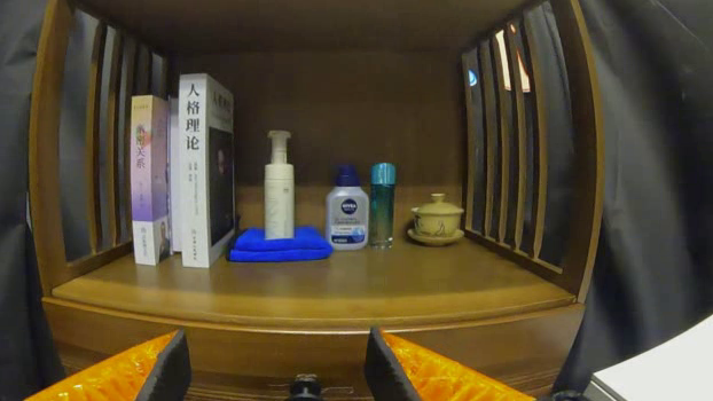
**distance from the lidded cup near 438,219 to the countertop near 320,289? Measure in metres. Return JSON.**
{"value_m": 0.252}

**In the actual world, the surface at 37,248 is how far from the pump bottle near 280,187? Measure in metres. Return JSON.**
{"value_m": 0.339}

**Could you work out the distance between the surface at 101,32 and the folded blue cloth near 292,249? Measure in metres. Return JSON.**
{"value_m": 0.421}

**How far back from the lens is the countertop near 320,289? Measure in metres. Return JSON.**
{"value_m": 0.382}

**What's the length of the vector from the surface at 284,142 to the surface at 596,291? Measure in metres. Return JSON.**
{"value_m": 1.080}

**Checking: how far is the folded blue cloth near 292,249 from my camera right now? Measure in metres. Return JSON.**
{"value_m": 0.483}

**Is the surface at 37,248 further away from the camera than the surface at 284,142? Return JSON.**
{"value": false}

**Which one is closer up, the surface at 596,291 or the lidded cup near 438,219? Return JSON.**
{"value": "lidded cup near 438,219"}

